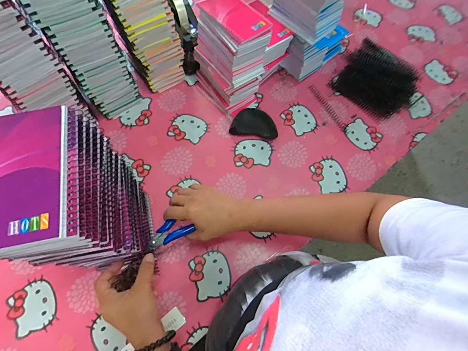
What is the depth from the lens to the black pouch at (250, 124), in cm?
56.7
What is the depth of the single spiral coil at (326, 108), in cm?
60.2
